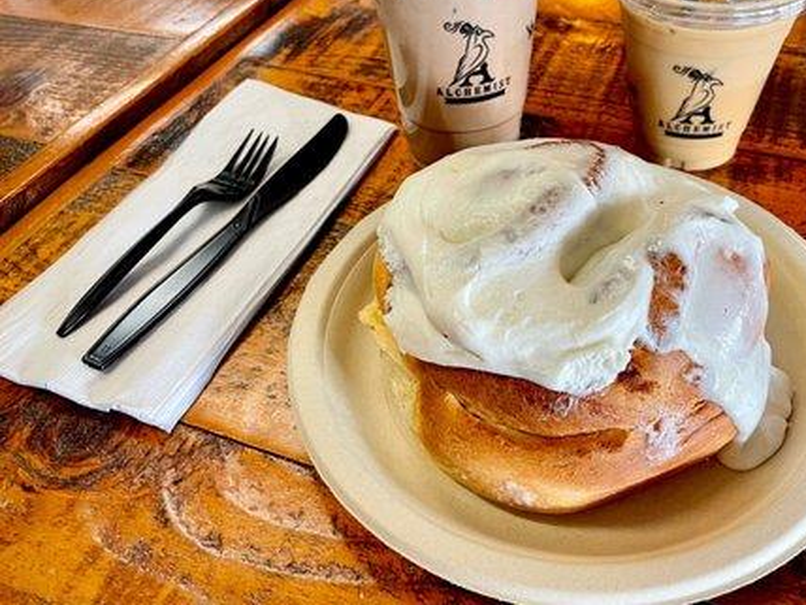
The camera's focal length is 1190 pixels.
Euclidean the black plastic fork @ (206, 191)–the tall plastic cup @ (710, 29): 233 mm
range to the black plastic knife: 510 mm
pixel (599, 391) / the black plastic knife @ (219, 245) distance: 195 mm
